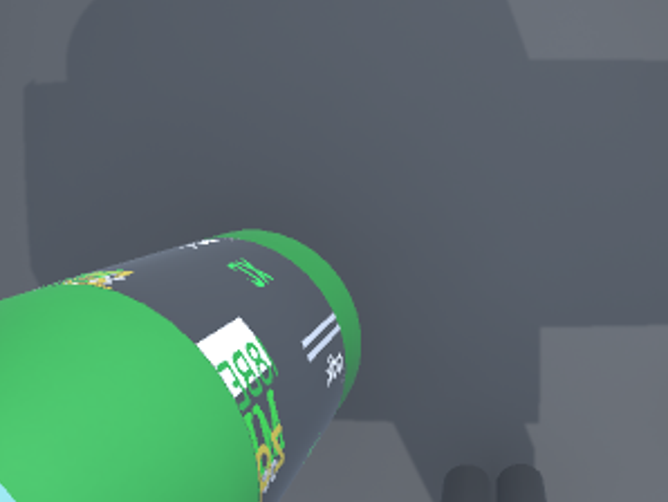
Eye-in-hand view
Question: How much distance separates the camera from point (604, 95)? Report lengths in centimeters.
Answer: ~12.7 cm

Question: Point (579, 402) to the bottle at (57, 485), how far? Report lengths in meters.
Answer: ~0.107 m

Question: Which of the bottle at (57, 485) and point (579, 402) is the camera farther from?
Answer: point (579, 402)

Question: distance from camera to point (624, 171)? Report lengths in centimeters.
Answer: ~12.8 cm

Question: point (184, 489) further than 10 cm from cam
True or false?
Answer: false

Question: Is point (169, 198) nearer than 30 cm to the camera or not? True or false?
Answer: true

